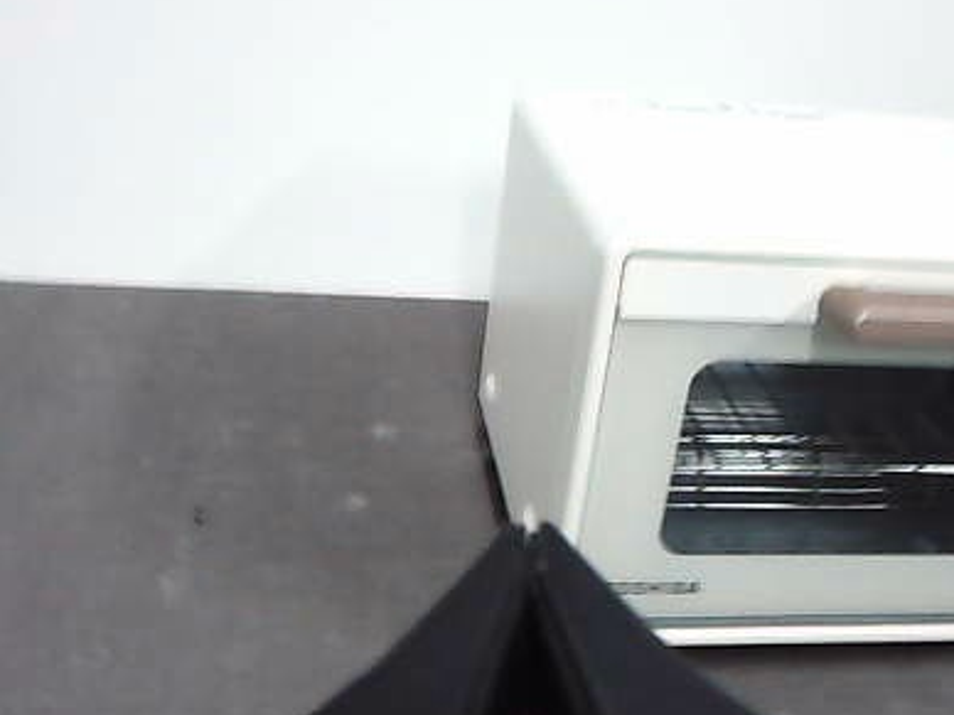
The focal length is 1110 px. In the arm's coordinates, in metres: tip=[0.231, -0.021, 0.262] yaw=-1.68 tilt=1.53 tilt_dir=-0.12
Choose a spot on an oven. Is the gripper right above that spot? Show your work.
Oven: pixel (903, 372)
Where the gripper would land: below the picture
Gap right in the picture: about 0.155 m
Gap up in the picture: about 0.285 m
Picture right, in the arm's axes = (cos(yaw), sin(yaw)) = (cos(-1.68), sin(-1.68)) = (-0.109, -0.994)
Picture up, in the arm's axes = (-sin(yaw), cos(yaw)) = (0.994, -0.109)
Move = gap right * picture right + gap up * picture up = 0.155 * (-0.109, -0.994) + 0.285 * (0.994, -0.109) = (0.266, -0.185) m
Target = tip + move = (0.231, -0.021) + (0.266, -0.185) = (0.497, -0.206) m
Distance to move = sqrt(0.266^2 + (-0.185)^2) = 0.324 m
Lined up (within 0.02 m)? 0.324 >= 0.02, so no
